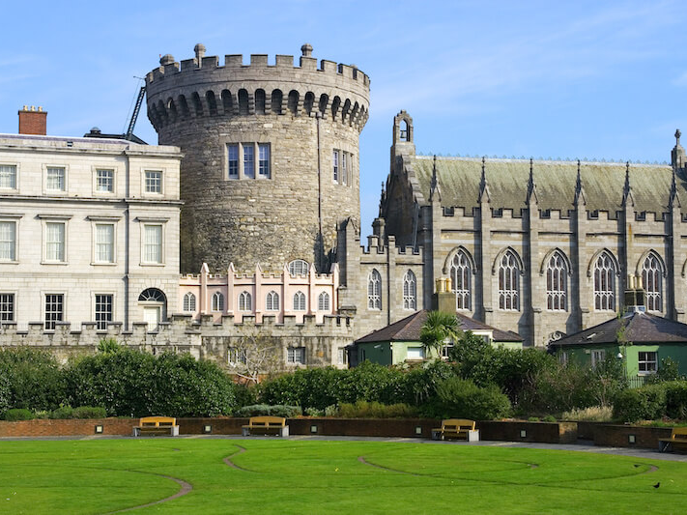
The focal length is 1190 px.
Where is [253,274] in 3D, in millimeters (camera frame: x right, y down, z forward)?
(-4922, 952, 64932)

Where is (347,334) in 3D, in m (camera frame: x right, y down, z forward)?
(0.20, 3.91, 60.00)

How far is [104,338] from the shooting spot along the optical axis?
5499 cm

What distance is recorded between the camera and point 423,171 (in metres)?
73.4

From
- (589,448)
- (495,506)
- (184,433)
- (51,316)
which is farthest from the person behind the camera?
(51,316)

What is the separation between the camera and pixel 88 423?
4027 centimetres

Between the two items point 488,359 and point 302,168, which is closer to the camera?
point 488,359

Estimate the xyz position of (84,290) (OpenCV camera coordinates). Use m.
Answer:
(-13.45, 1.71, 61.58)

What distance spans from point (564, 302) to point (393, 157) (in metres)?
14.3

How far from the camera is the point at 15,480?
2615cm

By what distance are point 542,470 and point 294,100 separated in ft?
145

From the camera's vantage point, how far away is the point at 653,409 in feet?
116

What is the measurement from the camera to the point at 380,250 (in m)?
67.1

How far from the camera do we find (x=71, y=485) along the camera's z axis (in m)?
25.2

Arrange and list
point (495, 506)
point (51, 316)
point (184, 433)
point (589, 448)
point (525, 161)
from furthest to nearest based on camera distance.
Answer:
point (525, 161)
point (51, 316)
point (184, 433)
point (589, 448)
point (495, 506)

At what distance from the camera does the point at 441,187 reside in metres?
72.3

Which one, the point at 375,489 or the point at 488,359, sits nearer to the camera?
the point at 375,489

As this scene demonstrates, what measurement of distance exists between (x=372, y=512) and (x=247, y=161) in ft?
159

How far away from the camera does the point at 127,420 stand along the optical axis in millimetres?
40678

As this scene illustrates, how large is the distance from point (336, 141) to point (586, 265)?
1661 centimetres

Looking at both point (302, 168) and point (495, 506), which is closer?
point (495, 506)

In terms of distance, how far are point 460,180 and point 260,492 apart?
5112cm

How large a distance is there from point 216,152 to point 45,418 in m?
29.8
